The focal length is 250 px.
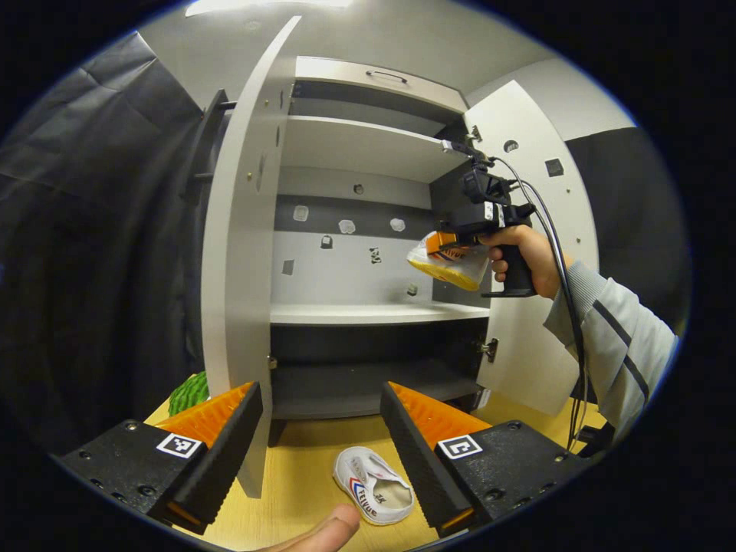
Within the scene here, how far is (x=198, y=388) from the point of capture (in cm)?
36.7

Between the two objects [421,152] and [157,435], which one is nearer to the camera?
[157,435]

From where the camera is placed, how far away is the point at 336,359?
2.012 feet

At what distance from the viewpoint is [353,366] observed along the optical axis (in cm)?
58.3

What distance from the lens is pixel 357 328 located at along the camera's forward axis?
636 mm

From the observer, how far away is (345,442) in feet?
1.294

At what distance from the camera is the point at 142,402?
424 millimetres

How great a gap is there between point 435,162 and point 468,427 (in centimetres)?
68.6

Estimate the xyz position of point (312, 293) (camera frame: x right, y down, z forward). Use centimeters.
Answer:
(-14.9, 5.3, 64.7)

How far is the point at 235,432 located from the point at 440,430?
99mm

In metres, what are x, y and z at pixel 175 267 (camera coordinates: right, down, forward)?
(-0.719, -0.037, 0.712)

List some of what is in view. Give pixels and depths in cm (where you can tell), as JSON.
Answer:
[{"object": "sleeve", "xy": [607, 337]}, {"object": "white shoe", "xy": [375, 491]}, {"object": "wooden floor", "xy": [300, 491]}, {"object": "shoe cabinet", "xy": [361, 152], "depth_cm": 56.4}]

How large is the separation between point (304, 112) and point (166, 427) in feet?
2.667

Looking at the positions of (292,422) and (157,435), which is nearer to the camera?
(157,435)

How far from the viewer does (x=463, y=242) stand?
357mm

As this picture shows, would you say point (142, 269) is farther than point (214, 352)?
Yes

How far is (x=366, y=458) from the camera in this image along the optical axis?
0.333 m

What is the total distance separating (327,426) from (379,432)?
11.7 centimetres
